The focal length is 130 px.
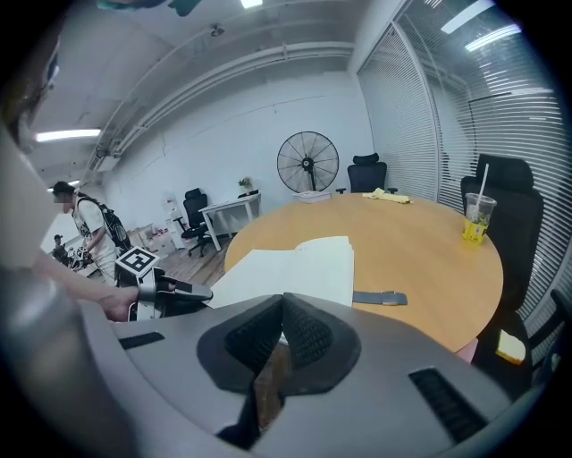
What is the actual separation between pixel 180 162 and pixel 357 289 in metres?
3.300

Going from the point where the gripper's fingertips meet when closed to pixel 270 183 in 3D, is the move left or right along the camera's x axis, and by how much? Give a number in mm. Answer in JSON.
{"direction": "left", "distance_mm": 230}

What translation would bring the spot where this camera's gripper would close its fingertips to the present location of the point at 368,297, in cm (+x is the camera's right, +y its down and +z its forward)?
(14.2, 6.1, 7.5)

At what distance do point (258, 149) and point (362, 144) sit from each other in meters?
1.621

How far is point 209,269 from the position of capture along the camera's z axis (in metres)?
1.657

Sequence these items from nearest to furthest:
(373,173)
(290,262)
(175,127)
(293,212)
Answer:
(290,262)
(293,212)
(373,173)
(175,127)

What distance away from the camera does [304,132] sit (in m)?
1.412

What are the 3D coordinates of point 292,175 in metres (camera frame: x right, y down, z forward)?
(0.106, -0.651, 1.685)

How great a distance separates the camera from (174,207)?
2506 millimetres

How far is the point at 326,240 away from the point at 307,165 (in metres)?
1.475

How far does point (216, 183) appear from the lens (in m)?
2.275

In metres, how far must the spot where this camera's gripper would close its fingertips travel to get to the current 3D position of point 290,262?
0.207

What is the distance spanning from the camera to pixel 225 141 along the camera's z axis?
1.997 meters

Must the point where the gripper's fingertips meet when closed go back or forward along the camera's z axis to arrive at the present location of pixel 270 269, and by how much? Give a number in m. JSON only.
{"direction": "forward", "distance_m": 0.194}

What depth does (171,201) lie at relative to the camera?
2428 millimetres

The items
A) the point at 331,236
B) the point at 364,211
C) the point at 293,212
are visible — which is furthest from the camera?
the point at 293,212

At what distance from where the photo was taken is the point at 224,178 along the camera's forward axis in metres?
2.230

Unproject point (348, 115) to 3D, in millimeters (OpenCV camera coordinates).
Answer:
(966, -1675, 1602)

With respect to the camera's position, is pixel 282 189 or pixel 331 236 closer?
pixel 331 236

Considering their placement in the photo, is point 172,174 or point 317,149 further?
point 172,174

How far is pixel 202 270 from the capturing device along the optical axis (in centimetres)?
166.7

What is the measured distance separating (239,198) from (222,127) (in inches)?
51.30

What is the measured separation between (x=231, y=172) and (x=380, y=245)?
7.977ft

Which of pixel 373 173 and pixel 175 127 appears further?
pixel 175 127

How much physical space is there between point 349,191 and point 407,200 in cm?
155.2

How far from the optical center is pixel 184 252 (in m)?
2.338

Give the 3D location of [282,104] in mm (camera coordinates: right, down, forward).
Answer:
(-26, -1924, 1705)
